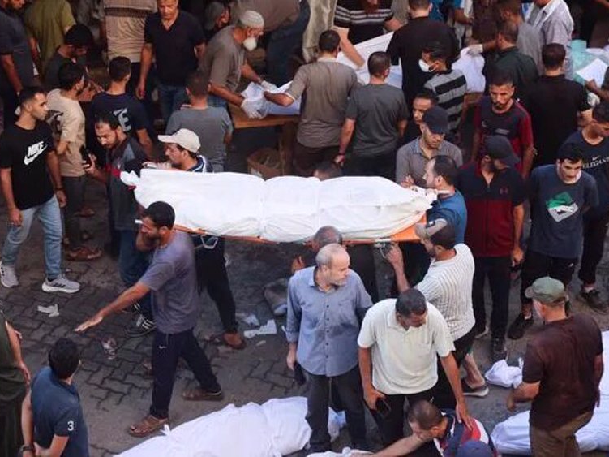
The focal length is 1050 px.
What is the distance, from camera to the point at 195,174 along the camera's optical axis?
7639 millimetres

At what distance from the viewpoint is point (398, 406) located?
670 centimetres

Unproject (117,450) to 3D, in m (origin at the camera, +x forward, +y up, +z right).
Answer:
(7.06, -1.48, -1.25)

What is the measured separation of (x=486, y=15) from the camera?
10.6 meters

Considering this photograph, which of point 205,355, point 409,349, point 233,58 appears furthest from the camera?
point 233,58

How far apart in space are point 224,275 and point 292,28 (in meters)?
3.27

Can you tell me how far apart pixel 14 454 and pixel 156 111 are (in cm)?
496

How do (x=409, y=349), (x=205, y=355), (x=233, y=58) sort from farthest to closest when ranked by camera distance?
(x=233, y=58)
(x=205, y=355)
(x=409, y=349)

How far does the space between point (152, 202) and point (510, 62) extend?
133 inches

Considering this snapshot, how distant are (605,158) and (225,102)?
133 inches

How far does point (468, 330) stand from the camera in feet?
22.6

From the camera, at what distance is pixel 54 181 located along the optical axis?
864 cm

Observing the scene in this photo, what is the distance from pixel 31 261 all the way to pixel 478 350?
387 centimetres

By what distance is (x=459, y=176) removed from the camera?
7.48 meters

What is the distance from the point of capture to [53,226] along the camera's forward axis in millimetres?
8441

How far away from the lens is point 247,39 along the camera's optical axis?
9085 millimetres

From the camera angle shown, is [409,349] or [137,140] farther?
[137,140]

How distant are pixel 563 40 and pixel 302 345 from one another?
4450 millimetres

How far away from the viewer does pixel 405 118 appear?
28.4 ft

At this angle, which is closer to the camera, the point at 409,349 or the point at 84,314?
the point at 409,349

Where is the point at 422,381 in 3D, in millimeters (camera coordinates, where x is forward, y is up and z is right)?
(6451, -933, 720)

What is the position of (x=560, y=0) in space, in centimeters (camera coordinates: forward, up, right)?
(966, 209, 235)

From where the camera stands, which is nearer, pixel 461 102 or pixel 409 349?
pixel 409 349
